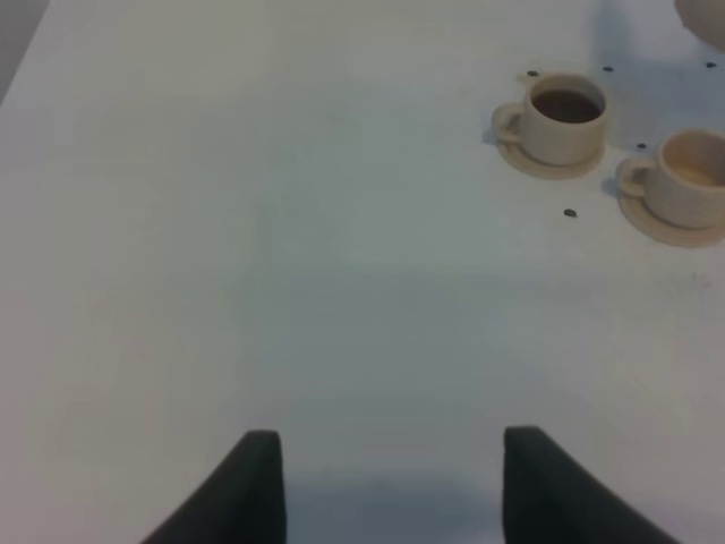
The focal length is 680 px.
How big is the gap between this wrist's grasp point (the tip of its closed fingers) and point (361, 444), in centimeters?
8.7

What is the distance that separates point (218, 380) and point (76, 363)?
0.154ft

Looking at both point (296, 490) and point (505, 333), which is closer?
point (296, 490)

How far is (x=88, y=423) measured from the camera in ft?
0.699

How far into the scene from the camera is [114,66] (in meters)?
0.317

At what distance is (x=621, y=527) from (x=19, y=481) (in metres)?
0.180

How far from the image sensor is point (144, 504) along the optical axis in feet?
0.652

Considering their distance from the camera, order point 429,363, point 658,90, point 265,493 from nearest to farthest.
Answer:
point 265,493, point 429,363, point 658,90

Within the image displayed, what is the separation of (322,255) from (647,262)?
0.386 ft

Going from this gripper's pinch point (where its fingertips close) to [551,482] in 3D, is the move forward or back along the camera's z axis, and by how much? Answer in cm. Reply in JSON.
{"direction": "back", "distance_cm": 2.7}

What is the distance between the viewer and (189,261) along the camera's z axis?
0.822 feet

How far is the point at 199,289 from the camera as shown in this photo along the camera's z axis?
0.243 meters

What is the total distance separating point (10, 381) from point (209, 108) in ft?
0.459

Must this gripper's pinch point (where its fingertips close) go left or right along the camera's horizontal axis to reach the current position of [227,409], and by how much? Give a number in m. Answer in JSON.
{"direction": "left", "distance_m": 0.048}

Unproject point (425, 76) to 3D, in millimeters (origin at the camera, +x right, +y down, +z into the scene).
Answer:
(26, -90, 312)

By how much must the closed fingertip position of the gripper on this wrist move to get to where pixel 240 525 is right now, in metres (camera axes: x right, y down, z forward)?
(-0.020, 0.002, -0.033)

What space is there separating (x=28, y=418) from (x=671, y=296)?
215 millimetres

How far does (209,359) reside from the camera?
8.91 inches

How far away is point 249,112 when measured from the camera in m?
0.299

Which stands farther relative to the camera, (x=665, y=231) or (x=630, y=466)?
(x=665, y=231)

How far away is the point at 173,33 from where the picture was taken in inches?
13.06

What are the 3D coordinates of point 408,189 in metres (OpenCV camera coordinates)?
(0.016, -0.034, 0.272)

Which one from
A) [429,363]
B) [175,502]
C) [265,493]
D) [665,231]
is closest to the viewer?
[265,493]

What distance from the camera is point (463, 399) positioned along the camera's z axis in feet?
0.712

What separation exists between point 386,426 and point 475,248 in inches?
3.09

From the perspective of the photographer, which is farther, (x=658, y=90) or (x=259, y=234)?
(x=658, y=90)

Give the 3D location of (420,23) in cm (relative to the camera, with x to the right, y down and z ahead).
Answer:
(2.5, -12.3, 33.6)
